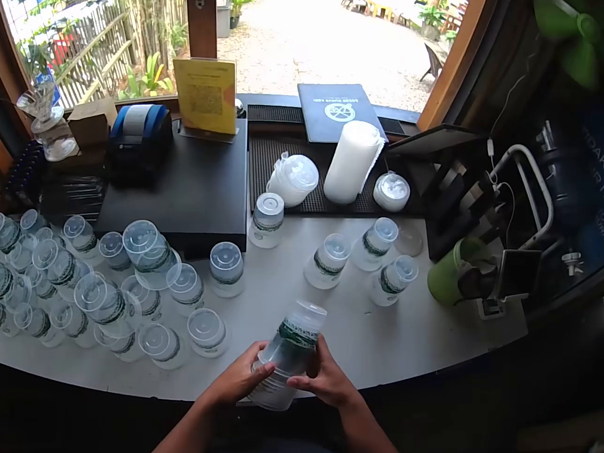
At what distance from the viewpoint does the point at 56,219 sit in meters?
0.56

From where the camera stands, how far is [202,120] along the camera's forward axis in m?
0.66

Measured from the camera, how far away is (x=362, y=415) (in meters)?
0.40

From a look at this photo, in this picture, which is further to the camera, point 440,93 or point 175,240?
point 440,93

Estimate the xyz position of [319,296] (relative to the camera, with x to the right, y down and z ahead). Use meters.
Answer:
(0.041, 0.153, 0.624)

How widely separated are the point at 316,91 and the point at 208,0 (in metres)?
0.48

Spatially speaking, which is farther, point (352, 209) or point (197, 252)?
point (352, 209)

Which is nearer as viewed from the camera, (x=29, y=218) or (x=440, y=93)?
(x=29, y=218)

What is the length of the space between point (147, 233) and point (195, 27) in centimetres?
56.5

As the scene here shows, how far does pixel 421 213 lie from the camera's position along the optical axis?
31.84 inches

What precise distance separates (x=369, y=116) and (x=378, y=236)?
44.8 cm

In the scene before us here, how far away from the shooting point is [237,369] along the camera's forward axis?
415 mm

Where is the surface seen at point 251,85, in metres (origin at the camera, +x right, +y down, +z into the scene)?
(-0.532, -1.598, 2.950)

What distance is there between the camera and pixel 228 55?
3.16m

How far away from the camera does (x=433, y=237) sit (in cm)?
75.0

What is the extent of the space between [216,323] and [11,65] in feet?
3.32

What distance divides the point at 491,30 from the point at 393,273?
73.9cm

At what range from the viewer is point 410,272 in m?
0.56

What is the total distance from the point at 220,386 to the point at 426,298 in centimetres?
51.7

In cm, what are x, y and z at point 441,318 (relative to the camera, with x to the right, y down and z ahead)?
(36.2, 22.8, 64.4)

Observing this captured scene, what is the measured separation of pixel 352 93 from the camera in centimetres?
90.8
